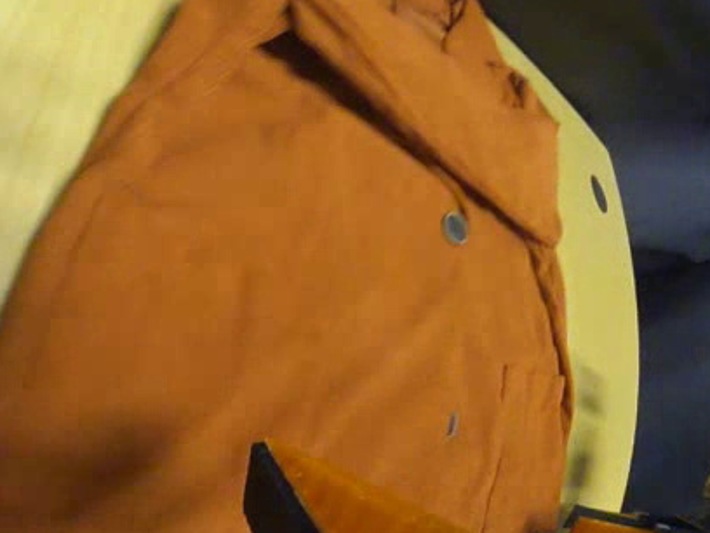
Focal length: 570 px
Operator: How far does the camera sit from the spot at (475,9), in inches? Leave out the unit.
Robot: 17.4
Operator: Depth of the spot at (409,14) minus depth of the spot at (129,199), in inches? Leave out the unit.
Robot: 8.8
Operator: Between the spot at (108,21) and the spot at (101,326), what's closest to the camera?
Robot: spot at (101,326)
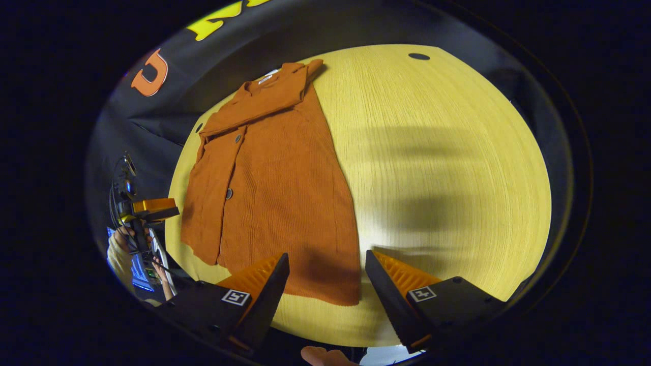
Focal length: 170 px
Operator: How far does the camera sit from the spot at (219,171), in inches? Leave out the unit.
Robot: 11.2
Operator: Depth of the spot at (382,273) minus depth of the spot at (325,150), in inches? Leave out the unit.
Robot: -3.9
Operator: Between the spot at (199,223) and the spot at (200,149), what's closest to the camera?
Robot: spot at (199,223)
